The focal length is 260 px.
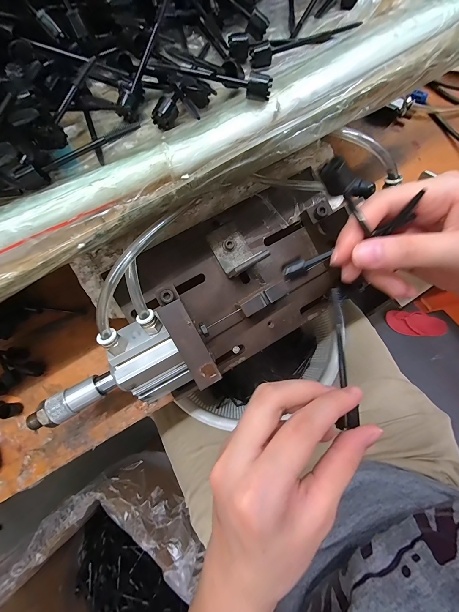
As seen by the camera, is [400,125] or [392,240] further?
[400,125]

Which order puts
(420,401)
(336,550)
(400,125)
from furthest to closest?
1. (420,401)
2. (400,125)
3. (336,550)

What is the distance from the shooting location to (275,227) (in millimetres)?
279

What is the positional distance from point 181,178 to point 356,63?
0.162m

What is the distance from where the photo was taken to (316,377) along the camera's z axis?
49.1cm

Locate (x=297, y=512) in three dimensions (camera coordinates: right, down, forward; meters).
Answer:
(0.035, 0.106, 0.134)

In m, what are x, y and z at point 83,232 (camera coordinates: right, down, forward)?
(-0.098, -0.049, 0.175)

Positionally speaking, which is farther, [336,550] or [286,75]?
[336,550]

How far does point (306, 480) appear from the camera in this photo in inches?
5.72

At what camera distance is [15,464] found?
266 millimetres

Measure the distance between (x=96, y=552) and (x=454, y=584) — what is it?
814 millimetres

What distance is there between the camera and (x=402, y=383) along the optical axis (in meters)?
0.439

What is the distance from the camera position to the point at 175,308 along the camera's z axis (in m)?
0.195

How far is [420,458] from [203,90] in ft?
1.653

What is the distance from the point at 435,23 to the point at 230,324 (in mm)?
307

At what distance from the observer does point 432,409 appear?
0.417 meters

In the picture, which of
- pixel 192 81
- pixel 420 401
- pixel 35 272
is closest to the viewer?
pixel 35 272

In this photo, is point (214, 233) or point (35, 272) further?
point (214, 233)

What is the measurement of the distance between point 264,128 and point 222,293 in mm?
145

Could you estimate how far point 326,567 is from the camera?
0.248 m

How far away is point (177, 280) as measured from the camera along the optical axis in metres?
0.265

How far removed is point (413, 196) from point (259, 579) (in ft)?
0.721

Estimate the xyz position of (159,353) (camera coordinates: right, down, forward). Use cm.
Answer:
(-5.5, 3.7, 20.5)
